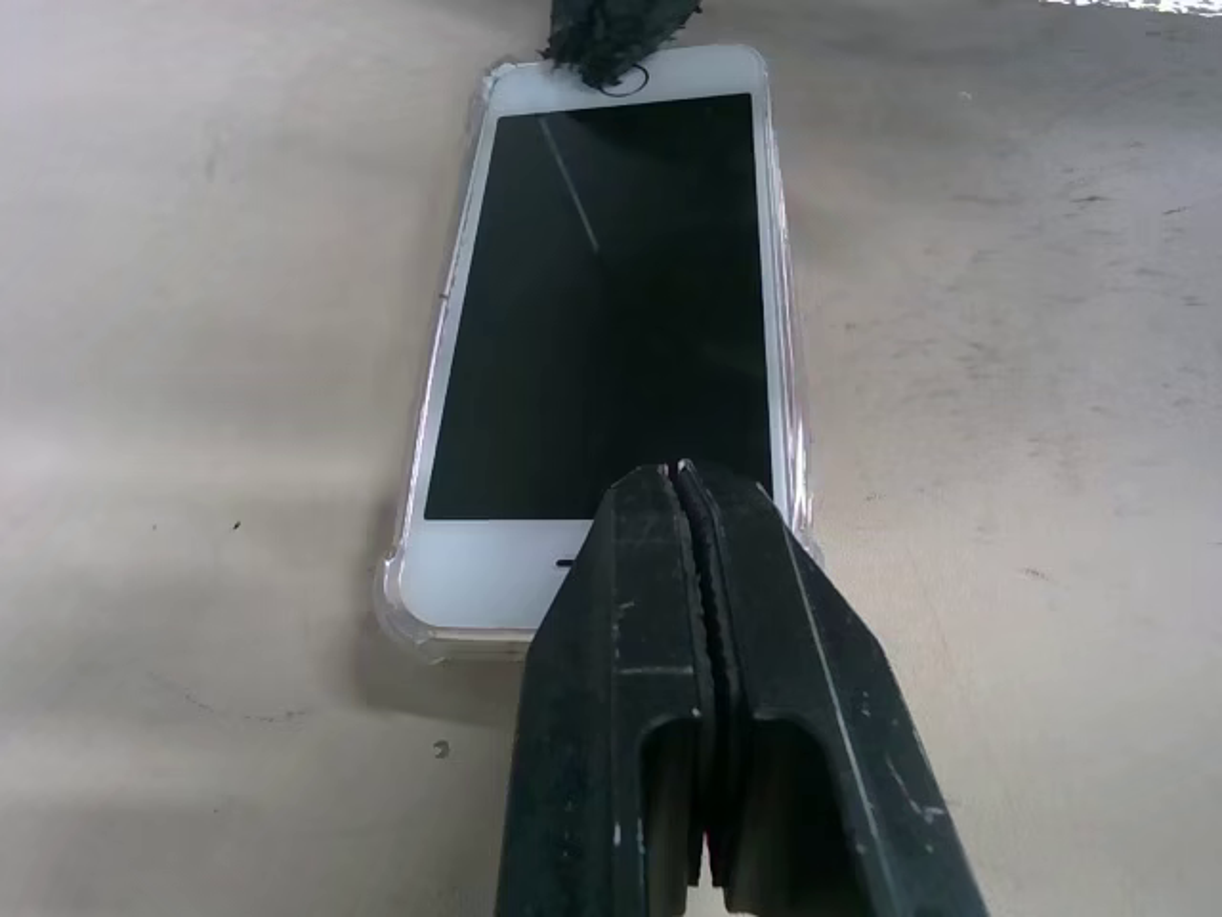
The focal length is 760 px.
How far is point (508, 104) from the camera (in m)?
0.15
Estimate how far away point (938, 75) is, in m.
0.15
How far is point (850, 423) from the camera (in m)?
0.12
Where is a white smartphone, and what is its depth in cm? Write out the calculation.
Pixel: (680, 381)
Endpoints: (432, 357), (784, 329)
Span in the image = √((784 − 432)² + (357 − 329)²) = 353 px
Actual span ≈ 5.7 cm
Distance from the camera = focal length × actual span / span in the image = 760 × 5.7 / 353 = 12.3 cm
